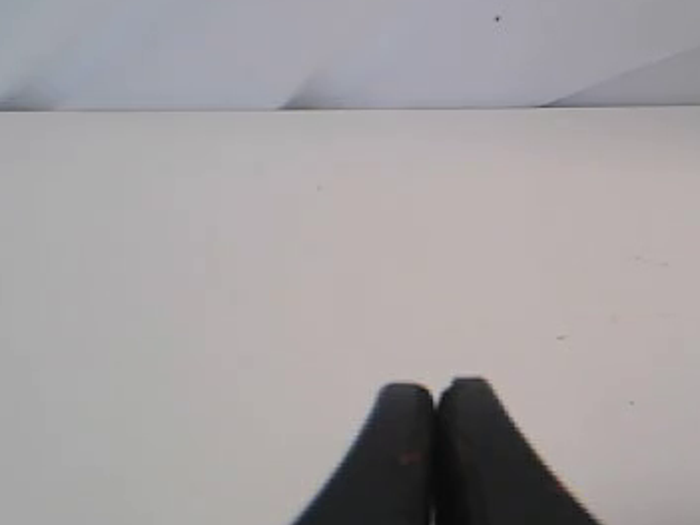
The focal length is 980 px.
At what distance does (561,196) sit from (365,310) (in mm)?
146

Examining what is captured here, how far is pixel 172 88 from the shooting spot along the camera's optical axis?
663mm

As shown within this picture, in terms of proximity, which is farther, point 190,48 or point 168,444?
point 190,48

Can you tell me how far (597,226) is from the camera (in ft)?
1.69

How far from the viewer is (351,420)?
403mm

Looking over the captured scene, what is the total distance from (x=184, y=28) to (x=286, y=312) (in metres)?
0.25

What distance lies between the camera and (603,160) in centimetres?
57.5

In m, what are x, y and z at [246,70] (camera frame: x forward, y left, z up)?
(0.648, 0.068, 0.126)

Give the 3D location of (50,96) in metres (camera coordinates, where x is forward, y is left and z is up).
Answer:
(0.675, 0.199, 0.111)

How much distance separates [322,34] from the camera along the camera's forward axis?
62.7 cm

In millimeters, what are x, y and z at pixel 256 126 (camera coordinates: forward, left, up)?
(651, 62, 90)

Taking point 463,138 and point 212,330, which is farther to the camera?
point 463,138

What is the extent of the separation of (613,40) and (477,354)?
0.28 metres

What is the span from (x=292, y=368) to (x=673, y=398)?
163 millimetres

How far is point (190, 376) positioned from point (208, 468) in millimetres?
60

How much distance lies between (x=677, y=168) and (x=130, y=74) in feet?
1.17

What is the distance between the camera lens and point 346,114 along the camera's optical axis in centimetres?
65.6

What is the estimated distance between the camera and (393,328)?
45.4 centimetres

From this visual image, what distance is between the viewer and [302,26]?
0.62 m

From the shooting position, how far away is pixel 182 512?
37.1 cm

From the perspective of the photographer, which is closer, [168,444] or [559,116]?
[168,444]
